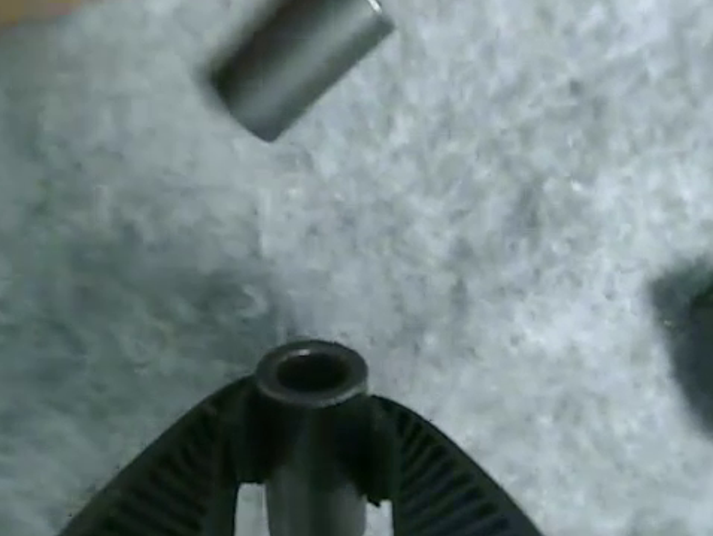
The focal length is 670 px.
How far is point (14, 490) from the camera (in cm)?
17.8
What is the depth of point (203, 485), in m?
0.10
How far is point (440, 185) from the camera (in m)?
0.14
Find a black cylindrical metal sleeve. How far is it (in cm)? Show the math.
Pixel: (331, 20)
Edge pixels: (270, 18), (331, 84)
Size in the image = sqrt((331 - 270)^2 + (84 - 18)^2) = 90 px
Physical size: about 1.7 cm
Depth = focal length * physical size / size in the image = 670 * 1.7 / 90 = 12.7 cm
